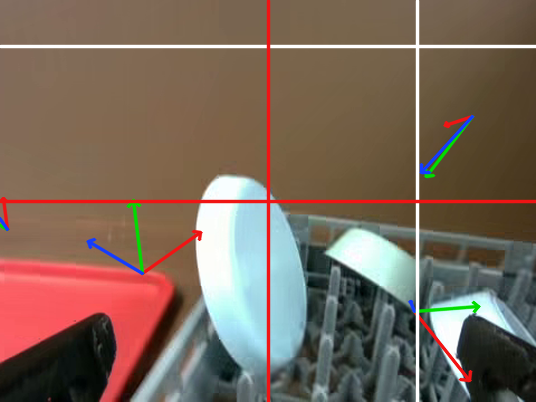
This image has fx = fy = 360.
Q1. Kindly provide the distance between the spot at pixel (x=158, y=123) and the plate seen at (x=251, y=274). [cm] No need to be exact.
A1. About 42 cm

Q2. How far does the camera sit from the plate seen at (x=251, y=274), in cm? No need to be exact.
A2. About 28 cm

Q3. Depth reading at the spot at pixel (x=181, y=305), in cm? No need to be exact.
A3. About 47 cm

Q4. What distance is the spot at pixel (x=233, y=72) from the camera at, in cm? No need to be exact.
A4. About 57 cm

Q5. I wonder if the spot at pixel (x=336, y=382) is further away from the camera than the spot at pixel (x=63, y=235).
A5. No

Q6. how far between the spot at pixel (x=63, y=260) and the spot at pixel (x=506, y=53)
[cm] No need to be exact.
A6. About 73 cm

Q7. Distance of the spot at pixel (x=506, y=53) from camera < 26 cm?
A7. No

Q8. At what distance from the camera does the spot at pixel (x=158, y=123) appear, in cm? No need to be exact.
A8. About 62 cm

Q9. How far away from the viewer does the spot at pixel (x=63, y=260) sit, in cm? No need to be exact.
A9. About 56 cm

